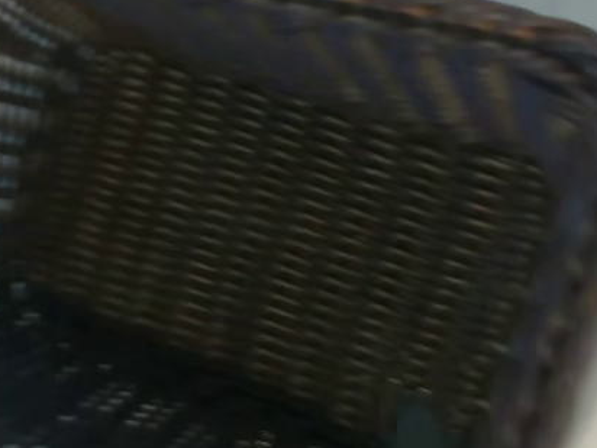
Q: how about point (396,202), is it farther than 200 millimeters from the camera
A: yes
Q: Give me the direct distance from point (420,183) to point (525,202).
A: approximately 41 millimeters
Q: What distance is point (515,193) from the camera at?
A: approximately 292 millimeters
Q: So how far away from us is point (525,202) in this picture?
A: approximately 290 millimeters
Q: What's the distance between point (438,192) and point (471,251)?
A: approximately 27 millimeters
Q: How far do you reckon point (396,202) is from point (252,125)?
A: approximately 73 millimeters
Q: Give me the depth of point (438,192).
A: approximately 300 millimeters
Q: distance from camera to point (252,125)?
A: approximately 326 millimeters
